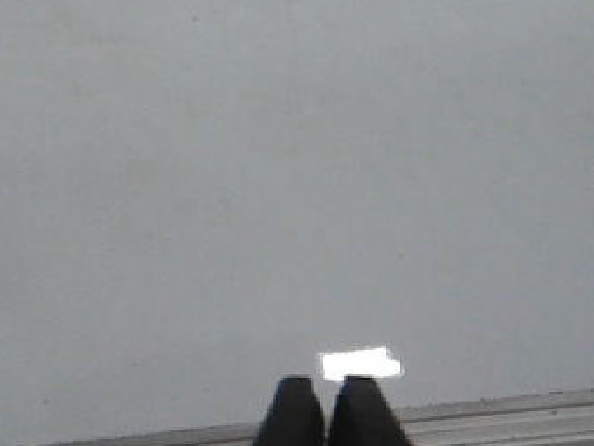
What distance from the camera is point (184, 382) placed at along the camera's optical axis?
17.6 centimetres

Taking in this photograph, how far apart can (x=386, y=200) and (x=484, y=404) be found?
47 mm

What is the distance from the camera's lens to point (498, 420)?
0.176m

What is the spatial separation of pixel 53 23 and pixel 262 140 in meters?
0.050

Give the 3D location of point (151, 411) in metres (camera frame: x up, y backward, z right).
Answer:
(-0.038, -0.175, -0.029)

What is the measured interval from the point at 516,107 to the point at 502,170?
0.014m

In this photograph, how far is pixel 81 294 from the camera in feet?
0.583

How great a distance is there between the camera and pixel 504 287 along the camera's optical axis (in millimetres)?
181

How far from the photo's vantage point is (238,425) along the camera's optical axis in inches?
6.88

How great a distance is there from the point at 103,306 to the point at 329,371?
0.048m

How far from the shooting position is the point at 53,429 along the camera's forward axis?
174mm

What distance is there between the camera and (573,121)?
0.185m

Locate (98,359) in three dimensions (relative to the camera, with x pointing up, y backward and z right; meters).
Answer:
(-0.027, -0.176, -0.040)

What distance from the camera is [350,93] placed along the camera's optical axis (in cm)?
18.4

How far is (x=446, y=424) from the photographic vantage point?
0.176 meters

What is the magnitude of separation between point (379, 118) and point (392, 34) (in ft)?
0.062

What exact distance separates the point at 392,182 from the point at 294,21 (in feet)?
0.133

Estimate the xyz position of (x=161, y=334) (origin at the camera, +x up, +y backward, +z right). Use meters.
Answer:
(-0.023, -0.177, -0.027)
